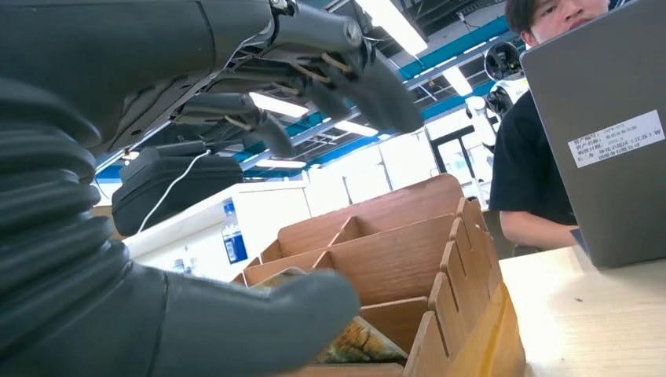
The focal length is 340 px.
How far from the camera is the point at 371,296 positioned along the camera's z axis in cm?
23.6

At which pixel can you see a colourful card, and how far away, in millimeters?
(358, 342), 135 millimeters

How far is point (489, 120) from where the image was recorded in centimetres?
179.3

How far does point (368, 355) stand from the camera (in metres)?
0.13

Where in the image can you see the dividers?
[392, 263]
